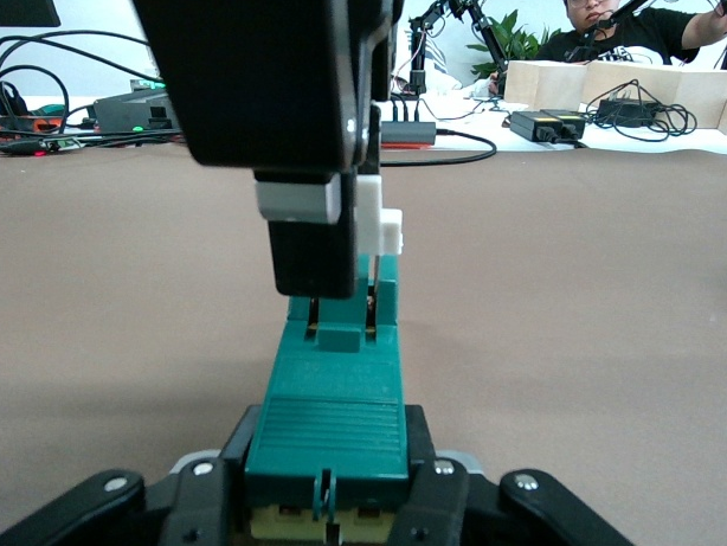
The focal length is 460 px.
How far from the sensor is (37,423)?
0.575 ft

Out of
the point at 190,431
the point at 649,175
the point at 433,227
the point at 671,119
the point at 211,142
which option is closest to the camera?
the point at 211,142

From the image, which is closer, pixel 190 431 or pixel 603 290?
pixel 190 431

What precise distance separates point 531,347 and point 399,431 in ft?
0.36

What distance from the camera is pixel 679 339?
0.22m

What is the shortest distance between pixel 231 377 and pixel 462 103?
3.138ft

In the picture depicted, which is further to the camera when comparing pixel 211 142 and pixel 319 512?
pixel 319 512

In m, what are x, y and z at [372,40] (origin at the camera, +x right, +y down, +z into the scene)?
(0.002, -0.052, 0.102)

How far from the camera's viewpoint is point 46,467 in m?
0.16

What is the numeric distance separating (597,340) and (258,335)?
0.541 ft

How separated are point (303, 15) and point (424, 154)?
1.675 ft

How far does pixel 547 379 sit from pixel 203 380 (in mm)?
148

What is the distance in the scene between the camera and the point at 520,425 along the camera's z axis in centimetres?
17.1

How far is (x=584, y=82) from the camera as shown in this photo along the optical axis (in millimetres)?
908

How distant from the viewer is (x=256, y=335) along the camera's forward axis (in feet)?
0.74

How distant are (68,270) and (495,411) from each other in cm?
27.0

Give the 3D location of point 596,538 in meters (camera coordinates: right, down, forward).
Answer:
(0.046, 0.053, 0.089)

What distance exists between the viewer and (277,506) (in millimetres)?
121

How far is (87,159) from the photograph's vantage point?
0.56 metres

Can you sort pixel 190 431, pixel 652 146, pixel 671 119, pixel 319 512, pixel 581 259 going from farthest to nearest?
pixel 671 119 > pixel 652 146 > pixel 581 259 > pixel 190 431 > pixel 319 512

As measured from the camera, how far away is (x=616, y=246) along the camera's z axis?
0.32 metres

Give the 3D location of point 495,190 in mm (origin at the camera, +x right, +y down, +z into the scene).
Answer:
(127, -79, 438)

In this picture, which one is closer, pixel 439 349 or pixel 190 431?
pixel 190 431
